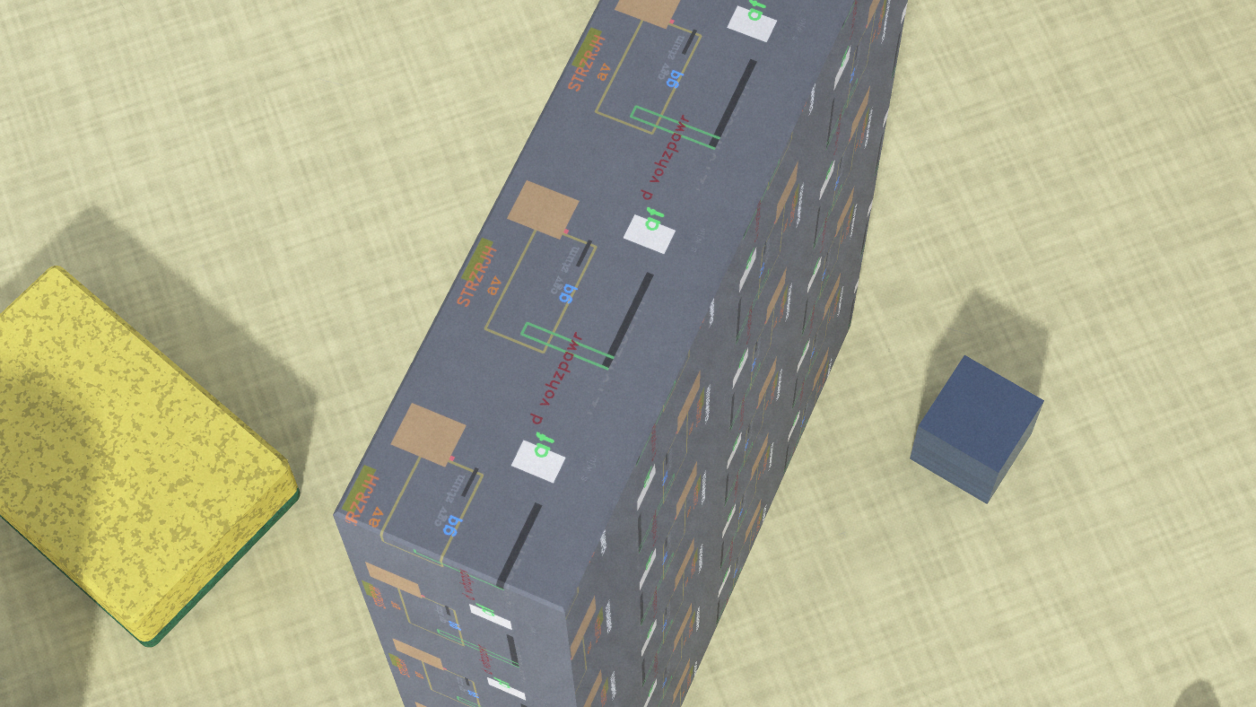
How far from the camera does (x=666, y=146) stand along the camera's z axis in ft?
1.75

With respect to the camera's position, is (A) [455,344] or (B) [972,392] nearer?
(A) [455,344]

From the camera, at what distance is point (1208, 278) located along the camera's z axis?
840 mm

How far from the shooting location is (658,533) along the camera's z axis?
577 mm

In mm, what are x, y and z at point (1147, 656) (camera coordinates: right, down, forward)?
(169, 98, 787)

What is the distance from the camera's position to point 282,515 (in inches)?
31.83

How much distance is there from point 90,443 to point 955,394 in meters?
0.28

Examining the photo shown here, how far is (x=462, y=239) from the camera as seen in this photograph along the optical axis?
85.0 cm

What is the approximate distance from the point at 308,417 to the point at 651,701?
18.9 cm

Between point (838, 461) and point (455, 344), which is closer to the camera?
point (455, 344)

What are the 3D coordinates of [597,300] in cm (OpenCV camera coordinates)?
(-0.6, -1.1, 51.8)

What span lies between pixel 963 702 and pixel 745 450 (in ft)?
0.50

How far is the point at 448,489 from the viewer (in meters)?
0.50

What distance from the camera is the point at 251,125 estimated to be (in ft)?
2.85

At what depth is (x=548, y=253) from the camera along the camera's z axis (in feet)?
1.71

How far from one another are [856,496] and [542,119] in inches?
12.11

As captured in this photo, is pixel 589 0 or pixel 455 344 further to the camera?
pixel 589 0
